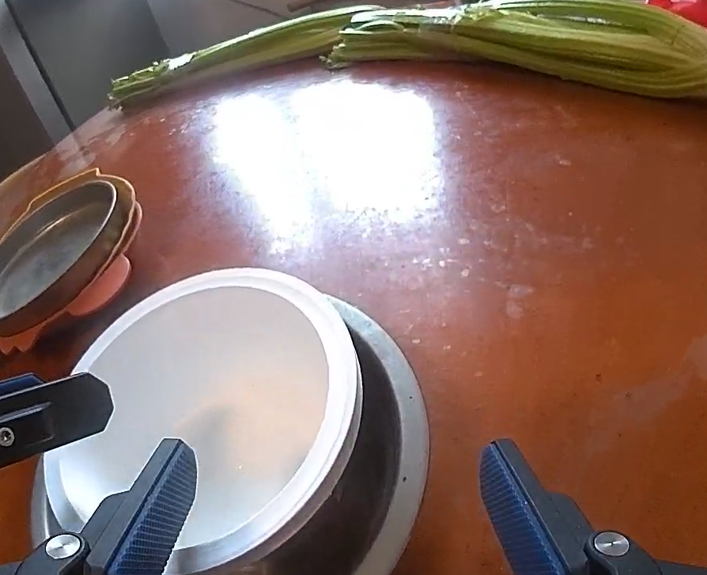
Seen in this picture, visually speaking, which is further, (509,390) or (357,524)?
(509,390)

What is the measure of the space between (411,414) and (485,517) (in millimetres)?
52

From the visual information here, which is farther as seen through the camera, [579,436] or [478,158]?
[478,158]

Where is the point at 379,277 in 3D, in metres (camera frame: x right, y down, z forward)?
(0.013, -0.005, 0.245)

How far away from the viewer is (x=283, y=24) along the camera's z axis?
0.545 meters

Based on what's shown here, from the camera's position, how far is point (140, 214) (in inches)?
11.63

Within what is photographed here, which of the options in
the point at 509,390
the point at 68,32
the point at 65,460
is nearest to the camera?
the point at 65,460

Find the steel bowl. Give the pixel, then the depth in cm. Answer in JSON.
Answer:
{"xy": [330, 567], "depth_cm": 10.5}

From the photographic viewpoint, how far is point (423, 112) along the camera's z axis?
372 millimetres

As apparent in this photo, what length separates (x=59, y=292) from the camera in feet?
0.798

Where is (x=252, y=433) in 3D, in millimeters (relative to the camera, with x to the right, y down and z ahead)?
(-34, 49, 157)

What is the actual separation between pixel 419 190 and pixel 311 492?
0.221m

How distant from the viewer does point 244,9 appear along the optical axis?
4.144ft

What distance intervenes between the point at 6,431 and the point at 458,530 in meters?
0.142

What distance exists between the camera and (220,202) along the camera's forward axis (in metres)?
0.342

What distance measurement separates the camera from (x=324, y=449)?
114 millimetres

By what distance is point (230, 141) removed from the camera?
1.387ft

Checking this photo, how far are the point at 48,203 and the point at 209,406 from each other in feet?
0.891
